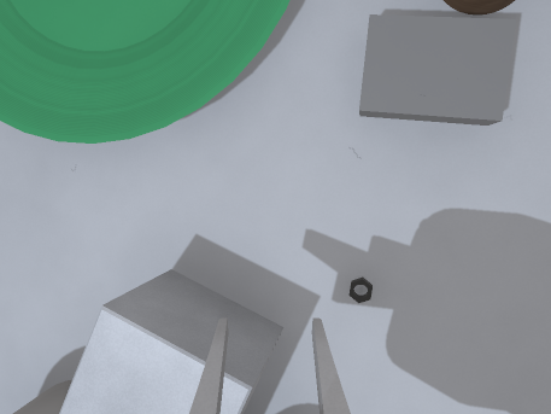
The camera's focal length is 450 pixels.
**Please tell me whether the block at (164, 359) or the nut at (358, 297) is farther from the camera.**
The nut

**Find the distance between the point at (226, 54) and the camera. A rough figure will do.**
8 inches

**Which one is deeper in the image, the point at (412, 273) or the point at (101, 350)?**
The point at (412, 273)

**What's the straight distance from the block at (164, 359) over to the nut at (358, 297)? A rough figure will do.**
3 inches

